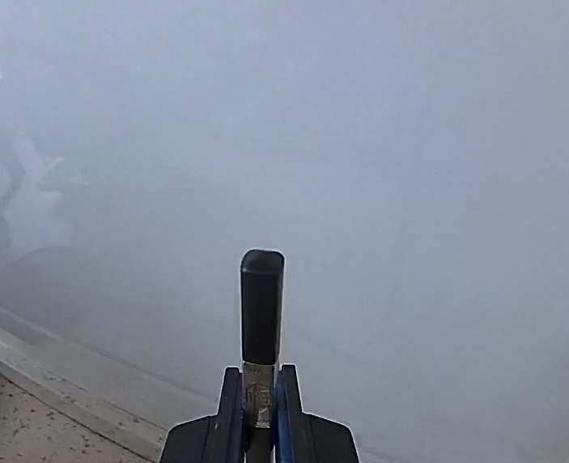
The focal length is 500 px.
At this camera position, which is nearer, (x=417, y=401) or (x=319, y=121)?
(x=319, y=121)

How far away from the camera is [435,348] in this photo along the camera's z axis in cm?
19.2

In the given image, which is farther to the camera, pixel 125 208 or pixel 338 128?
pixel 125 208

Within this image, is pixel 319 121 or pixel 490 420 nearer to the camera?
pixel 319 121

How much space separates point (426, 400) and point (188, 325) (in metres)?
0.128

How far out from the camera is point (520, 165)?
0.437 feet

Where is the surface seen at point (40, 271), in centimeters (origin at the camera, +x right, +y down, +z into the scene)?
(-16.1, 2.5, 30.2)

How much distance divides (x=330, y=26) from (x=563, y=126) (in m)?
0.071

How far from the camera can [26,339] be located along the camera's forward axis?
1.315 feet

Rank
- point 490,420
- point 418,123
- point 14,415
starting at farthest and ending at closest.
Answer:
1. point 14,415
2. point 490,420
3. point 418,123

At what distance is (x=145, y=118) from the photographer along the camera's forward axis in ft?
0.604

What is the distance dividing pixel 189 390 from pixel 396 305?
176 millimetres

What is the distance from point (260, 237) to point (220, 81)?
0.213 feet

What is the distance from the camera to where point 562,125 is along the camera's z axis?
120 mm

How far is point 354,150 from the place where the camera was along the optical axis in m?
0.155

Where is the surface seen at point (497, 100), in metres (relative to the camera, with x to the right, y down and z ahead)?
(0.058, -0.037, 0.125)

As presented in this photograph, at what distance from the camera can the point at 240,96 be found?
0.161 metres

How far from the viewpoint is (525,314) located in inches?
6.38

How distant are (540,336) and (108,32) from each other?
0.636 feet

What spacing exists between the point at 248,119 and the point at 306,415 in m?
0.102

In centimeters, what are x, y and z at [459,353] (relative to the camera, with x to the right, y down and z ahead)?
(7.1, 4.8, 18.8)

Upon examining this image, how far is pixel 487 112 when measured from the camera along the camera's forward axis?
0.129m

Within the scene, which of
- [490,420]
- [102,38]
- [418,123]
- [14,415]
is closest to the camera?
[418,123]
